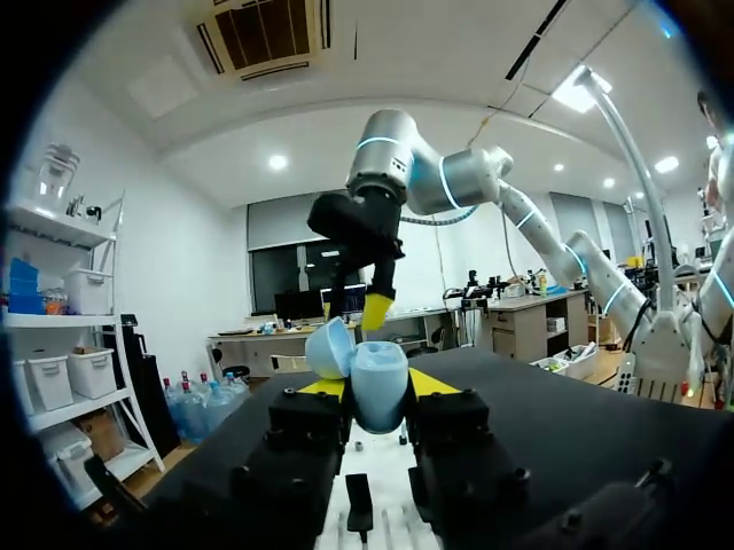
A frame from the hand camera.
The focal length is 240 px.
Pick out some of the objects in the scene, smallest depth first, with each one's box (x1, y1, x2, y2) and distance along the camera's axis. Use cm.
plastic water bottle: [205, 382, 234, 433], 117.6 cm
white storage bin: [530, 358, 569, 376], 143.4 cm
grey desk: [479, 291, 588, 362], 166.1 cm
black computer monitor: [274, 290, 323, 321], 270.2 cm

